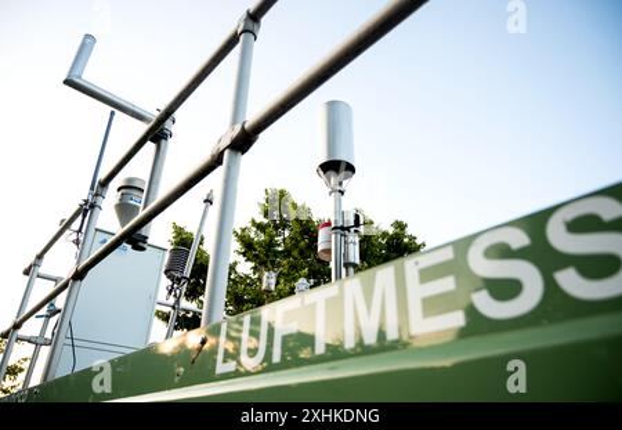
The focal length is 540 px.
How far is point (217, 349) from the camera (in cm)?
127.2
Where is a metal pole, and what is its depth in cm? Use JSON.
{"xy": [228, 187], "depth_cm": 158.2}
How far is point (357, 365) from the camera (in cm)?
104.4
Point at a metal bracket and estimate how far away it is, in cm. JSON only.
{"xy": [234, 141], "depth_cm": 162.0}
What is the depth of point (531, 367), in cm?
89.1
